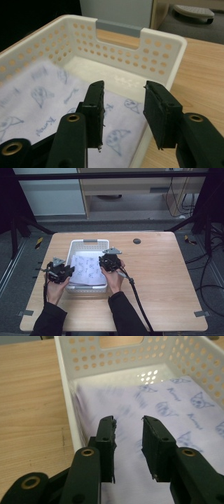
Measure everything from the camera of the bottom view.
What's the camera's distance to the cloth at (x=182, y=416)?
20.3 cm from the camera.

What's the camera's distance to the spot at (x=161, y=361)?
30.6 cm from the camera.

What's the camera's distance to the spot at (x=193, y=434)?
18.7 cm from the camera.

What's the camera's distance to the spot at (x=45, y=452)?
20.1 cm from the camera.

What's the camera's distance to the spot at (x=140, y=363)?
29.5 cm from the camera.

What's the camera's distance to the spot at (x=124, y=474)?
15.8 cm from the camera.

